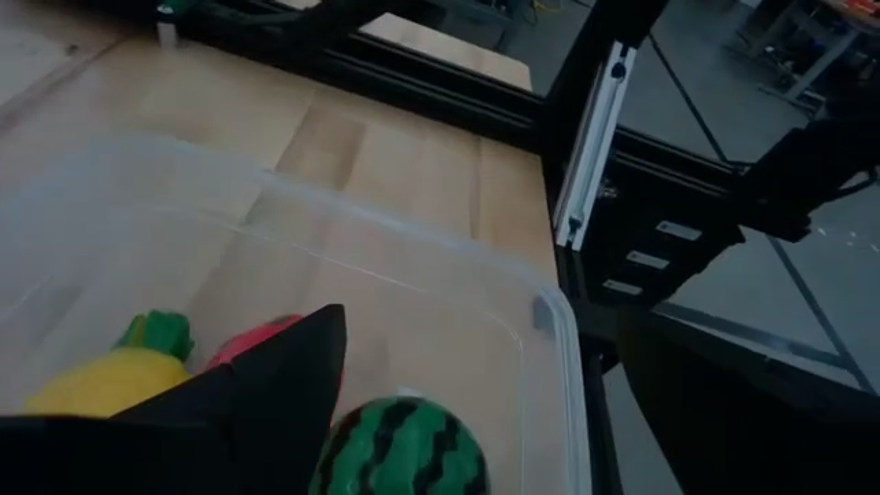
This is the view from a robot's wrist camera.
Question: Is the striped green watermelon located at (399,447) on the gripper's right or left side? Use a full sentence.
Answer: With respect to the fingers, the striped green watermelon located at (399,447) is located on the left.

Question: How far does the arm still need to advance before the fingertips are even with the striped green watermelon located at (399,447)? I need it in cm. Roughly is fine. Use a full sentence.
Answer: The forward offset of the striped green watermelon located at (399,447) from the gripper's fingertips along the gripper's axis is 1 cm.

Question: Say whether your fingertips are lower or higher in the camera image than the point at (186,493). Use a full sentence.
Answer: In the camera image, the fingertips appear higher than the point at (186,493).

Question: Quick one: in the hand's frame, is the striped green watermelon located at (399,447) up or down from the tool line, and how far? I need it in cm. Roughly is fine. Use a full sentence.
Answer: For the arm to point straight at the striped green watermelon located at (399,447), its up/down shift in the gripper frame is 5 cm down.

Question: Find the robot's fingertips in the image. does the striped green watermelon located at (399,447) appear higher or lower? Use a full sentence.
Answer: In the image, the striped green watermelon located at (399,447) appears lower than the robot's fingertips.

